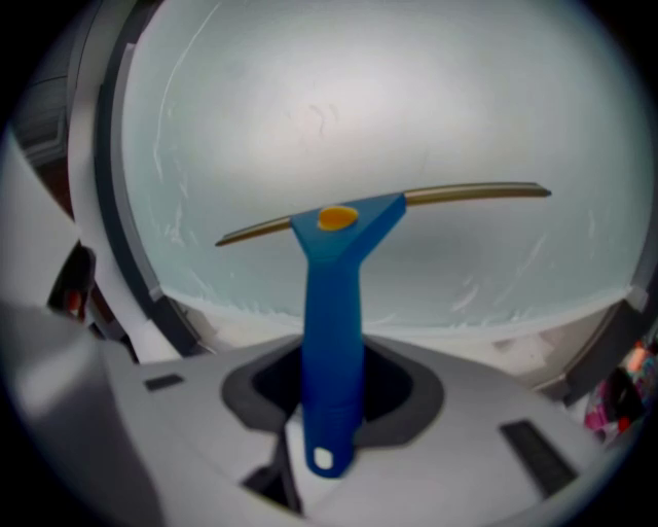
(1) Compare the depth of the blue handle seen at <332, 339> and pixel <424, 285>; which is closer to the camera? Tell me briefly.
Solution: The blue handle seen at <332, 339> is the nearer one.
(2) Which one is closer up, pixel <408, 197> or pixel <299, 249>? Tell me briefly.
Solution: Pixel <408, 197>.
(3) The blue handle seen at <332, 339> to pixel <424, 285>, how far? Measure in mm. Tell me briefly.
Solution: I get 115 mm.
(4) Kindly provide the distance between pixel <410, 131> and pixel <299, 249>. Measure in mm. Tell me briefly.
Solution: The distance is about 147 mm.
